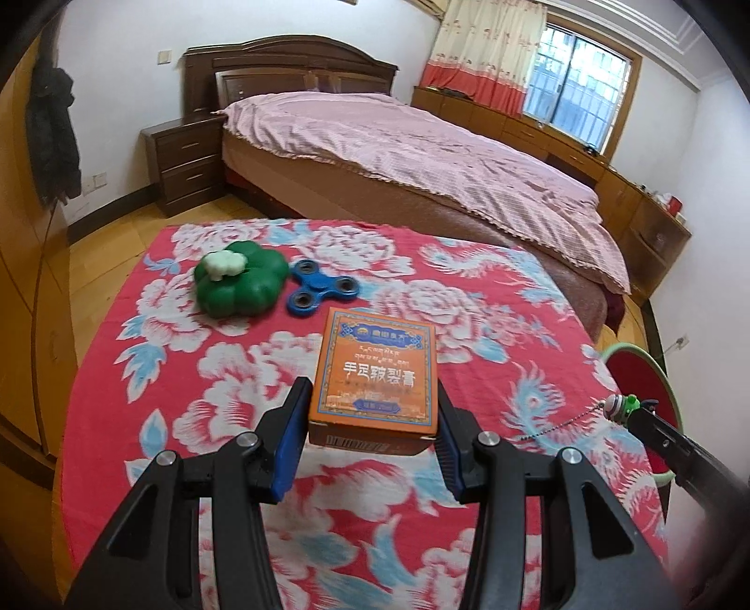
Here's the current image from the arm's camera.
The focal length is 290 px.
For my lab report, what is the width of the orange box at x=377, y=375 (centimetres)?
roughly 4.3 centimetres
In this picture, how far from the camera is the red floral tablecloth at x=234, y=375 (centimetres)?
roughly 19.4 centimetres
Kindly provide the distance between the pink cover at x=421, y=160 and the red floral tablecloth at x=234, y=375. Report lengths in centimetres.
roughly 89.9 centimetres
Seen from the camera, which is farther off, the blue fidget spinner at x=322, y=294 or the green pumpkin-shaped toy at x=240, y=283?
the blue fidget spinner
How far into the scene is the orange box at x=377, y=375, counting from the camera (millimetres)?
roughly 98 millimetres
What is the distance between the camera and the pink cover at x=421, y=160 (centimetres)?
roughly 85.6 centimetres
